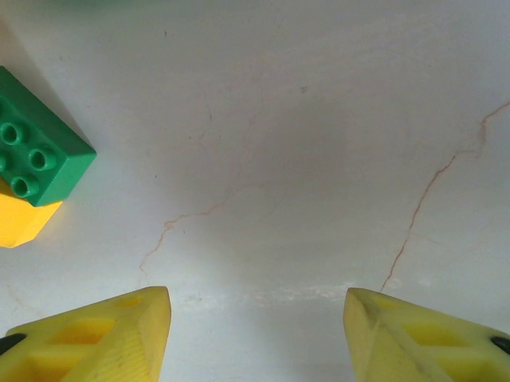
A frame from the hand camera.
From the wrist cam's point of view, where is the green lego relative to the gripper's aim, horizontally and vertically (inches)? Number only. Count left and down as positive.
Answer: 3.5, -1.0
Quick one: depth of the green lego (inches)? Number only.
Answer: 5.1
